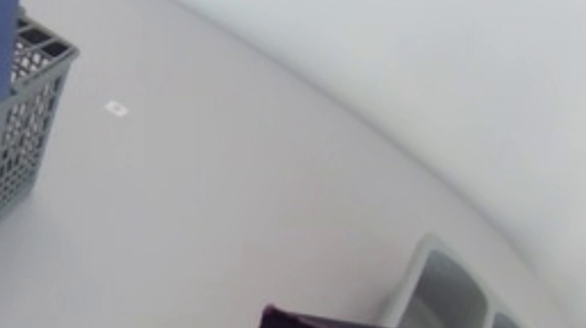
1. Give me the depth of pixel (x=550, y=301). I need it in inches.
around 24.9 in
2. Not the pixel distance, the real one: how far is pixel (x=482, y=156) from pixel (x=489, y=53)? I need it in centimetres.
around 13.5 cm
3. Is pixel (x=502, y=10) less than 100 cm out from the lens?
yep
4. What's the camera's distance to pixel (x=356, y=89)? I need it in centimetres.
around 67.5 cm
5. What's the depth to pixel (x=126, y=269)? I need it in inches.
around 12.7 in
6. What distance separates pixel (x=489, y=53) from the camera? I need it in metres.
around 0.603 m
